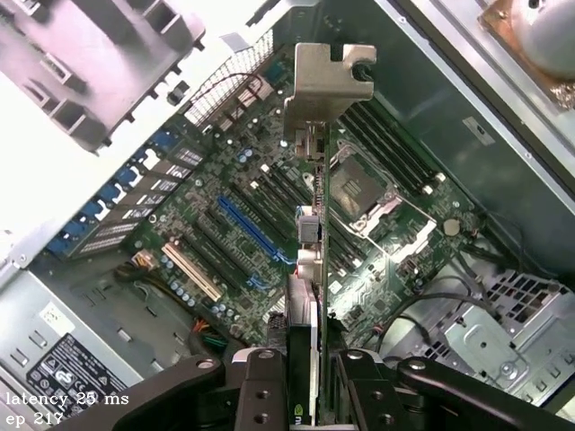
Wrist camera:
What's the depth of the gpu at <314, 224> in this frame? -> 14.5 cm
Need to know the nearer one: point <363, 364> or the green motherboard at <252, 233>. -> point <363, 364>
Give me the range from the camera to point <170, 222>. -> 40.9 cm
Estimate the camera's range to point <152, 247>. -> 41.0 cm
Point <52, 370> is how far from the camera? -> 26.6 cm
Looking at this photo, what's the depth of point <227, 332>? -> 40.4 cm
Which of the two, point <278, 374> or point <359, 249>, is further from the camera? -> point <359, 249>
